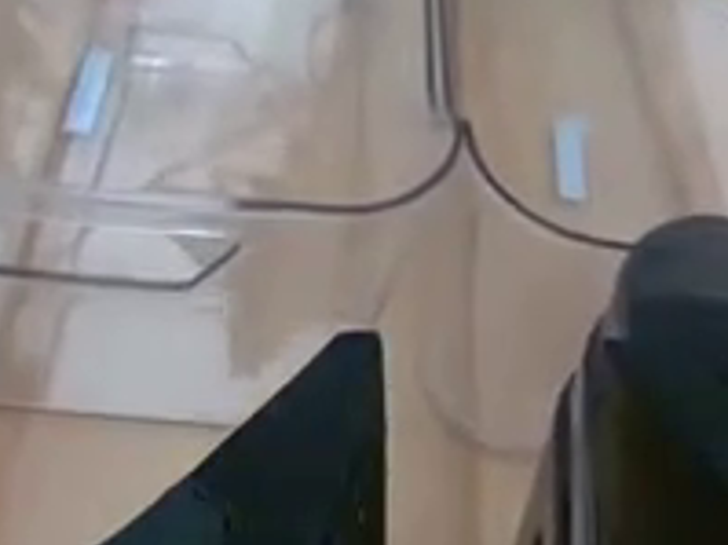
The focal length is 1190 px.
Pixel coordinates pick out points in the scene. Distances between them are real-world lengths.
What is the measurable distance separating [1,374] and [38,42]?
0.142 m

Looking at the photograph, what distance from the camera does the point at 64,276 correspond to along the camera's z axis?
0.355 m

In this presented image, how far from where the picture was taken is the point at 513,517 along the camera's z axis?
0.323 metres

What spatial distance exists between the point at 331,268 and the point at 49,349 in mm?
87

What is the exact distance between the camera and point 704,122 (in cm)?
44.0

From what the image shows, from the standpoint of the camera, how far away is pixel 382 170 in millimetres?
400

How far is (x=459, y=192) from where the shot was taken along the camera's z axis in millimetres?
397

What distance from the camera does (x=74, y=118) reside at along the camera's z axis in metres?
0.397

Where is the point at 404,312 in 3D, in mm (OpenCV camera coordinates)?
(13, 12, 362)

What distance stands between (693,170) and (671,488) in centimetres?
35.3

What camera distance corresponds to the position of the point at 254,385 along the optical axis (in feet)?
1.108

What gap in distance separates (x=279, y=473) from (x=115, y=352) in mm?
271

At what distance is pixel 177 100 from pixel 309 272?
0.288 feet

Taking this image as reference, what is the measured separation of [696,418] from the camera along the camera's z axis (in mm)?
86

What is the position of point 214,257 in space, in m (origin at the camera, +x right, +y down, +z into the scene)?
(-0.046, -0.005, 0.367)

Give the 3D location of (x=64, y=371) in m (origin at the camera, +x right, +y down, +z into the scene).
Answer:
(-0.083, 0.027, 0.334)

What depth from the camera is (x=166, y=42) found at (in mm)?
429

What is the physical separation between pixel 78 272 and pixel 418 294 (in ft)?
0.336
